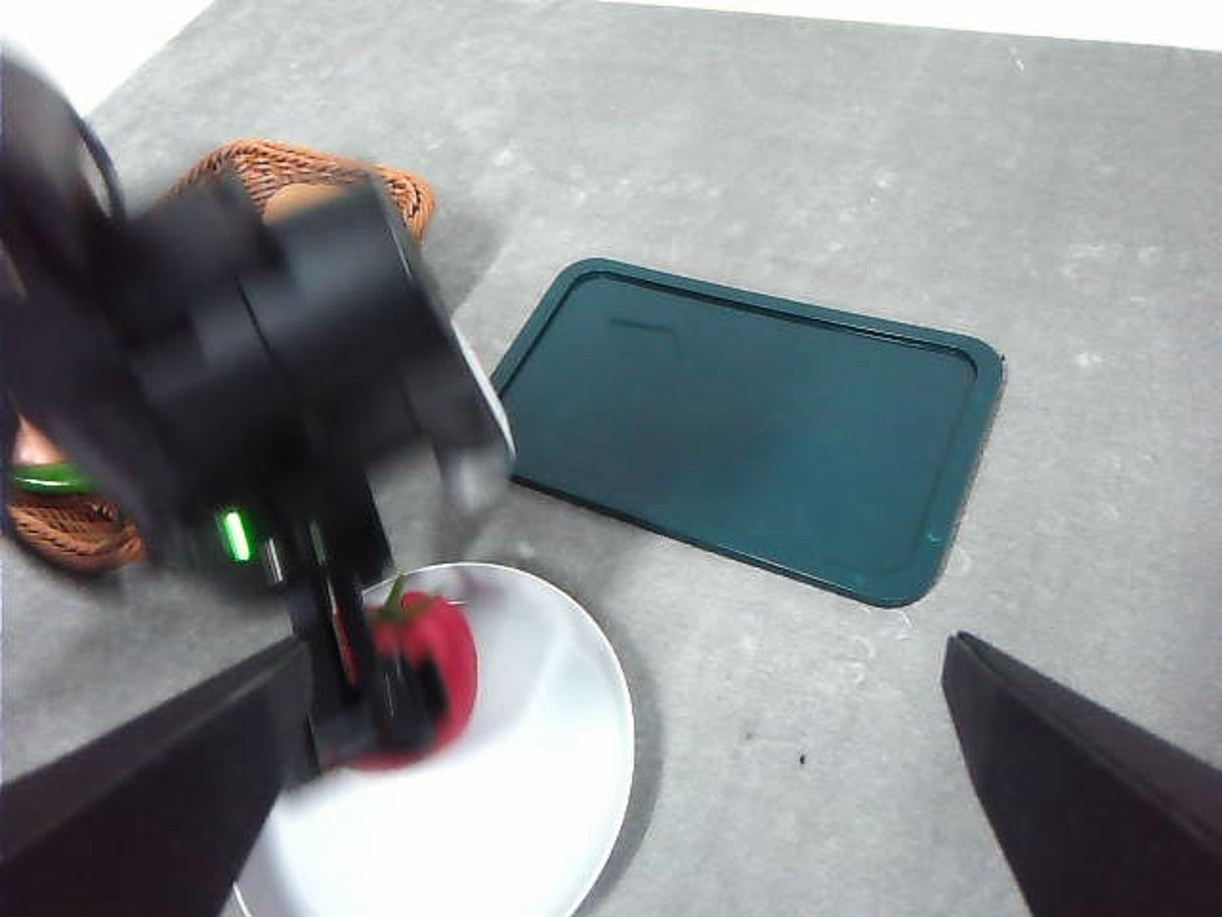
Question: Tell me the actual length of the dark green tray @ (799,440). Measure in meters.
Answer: I'd put the dark green tray @ (799,440) at 0.264 m.

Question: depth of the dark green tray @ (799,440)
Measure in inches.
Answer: Roughly 17.6 in.

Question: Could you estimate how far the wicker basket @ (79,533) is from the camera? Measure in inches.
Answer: I'd say 18.0 in.

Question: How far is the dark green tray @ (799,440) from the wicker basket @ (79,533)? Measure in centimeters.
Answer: Around 38.2 cm, point to point.

